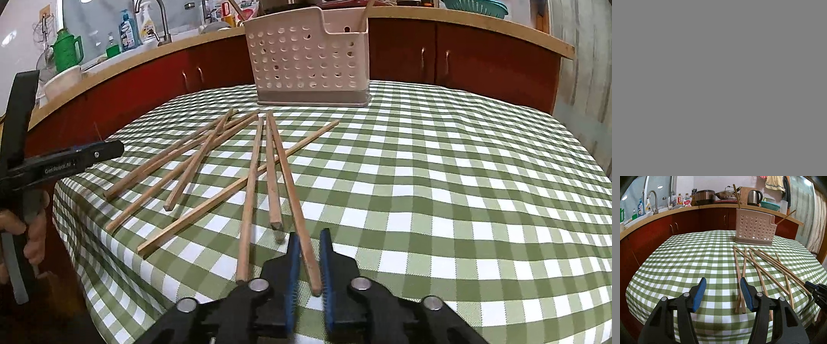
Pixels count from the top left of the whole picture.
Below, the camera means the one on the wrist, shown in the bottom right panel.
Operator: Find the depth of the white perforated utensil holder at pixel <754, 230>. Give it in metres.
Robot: Depth: 0.293 m.
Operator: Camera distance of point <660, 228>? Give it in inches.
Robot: Its depth is about 16.4 in.
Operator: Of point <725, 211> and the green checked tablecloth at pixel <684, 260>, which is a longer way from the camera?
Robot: Probably point <725, 211>.
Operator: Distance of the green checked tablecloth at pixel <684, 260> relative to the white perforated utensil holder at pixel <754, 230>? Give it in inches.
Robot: I'd say 11.2 in.
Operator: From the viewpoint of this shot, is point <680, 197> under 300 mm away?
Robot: no
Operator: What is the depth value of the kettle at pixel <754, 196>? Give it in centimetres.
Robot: It's 64.6 cm away.
